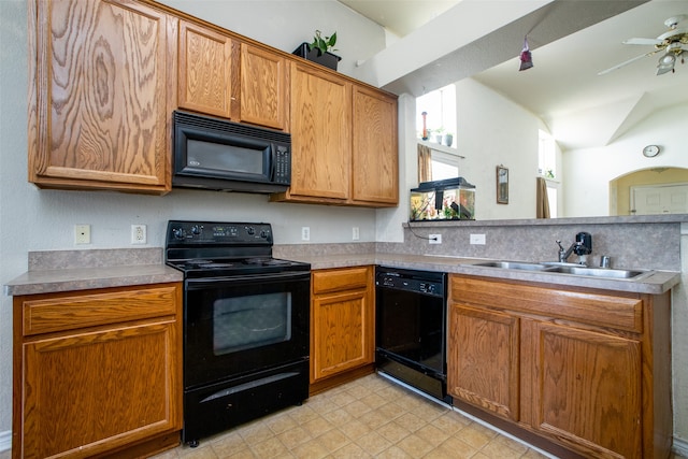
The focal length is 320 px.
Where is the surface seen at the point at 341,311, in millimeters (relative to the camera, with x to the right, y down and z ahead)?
(-19, 573, 2240)

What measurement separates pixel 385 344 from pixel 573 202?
7.11m

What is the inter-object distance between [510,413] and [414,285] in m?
0.85

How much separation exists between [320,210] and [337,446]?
173cm

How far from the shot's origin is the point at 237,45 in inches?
79.2

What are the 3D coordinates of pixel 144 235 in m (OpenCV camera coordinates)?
(-1.23, 0.04, 1.97)

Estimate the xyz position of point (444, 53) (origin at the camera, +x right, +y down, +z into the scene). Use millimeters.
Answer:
(709, -1243, 2254)

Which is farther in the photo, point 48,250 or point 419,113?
point 419,113

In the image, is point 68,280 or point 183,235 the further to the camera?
point 183,235

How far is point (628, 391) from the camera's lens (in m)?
1.31

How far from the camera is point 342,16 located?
299 centimetres

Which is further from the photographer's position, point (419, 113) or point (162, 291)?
point (419, 113)

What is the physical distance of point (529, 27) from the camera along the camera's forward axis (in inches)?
76.3

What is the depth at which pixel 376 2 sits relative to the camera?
9.79 ft

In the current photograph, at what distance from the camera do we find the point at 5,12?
1624mm

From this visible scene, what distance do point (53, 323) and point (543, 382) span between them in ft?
7.24

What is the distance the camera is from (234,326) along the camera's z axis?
1748 mm

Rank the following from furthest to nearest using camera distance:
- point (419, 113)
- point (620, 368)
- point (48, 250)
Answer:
point (419, 113) > point (48, 250) > point (620, 368)

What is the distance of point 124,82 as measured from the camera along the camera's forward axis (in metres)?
1.66

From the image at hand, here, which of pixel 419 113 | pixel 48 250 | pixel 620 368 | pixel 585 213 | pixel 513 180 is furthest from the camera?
pixel 585 213

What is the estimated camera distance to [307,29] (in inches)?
108

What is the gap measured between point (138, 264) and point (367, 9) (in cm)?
298

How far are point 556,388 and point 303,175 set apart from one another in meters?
1.91
